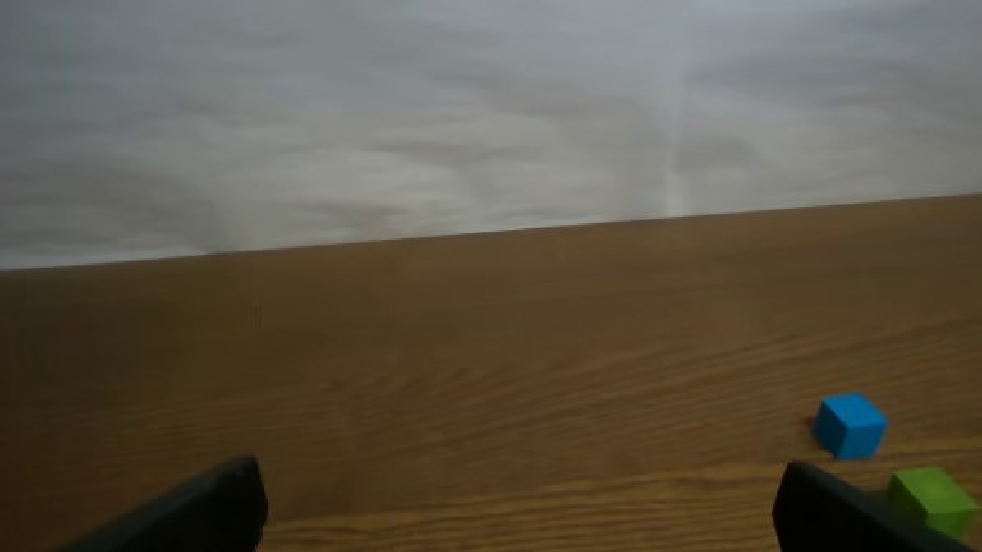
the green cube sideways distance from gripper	7.8 inches right.
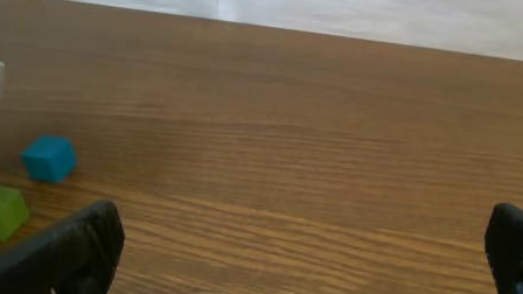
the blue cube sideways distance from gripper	8.3 inches left.
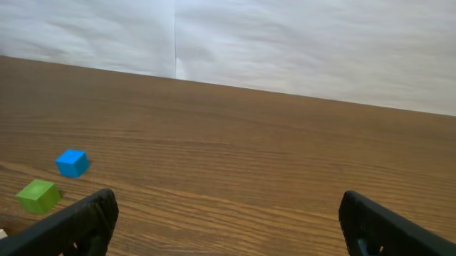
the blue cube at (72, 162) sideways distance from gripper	8.3 inches left.
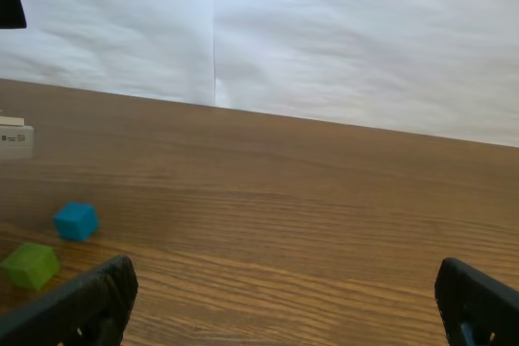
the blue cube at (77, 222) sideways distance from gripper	8.3 inches left.
